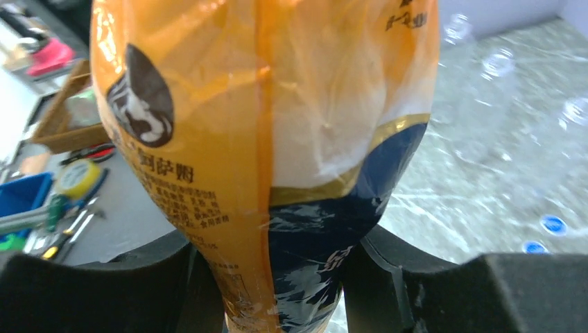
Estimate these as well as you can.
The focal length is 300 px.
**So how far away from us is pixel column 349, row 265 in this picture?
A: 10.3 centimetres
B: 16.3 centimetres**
A

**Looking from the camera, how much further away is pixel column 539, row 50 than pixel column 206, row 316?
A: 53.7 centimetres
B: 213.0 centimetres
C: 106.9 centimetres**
A

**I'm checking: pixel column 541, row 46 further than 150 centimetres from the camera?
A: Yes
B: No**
B

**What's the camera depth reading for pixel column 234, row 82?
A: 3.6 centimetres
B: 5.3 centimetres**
B

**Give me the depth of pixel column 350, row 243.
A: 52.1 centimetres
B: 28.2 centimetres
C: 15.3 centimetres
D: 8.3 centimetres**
D

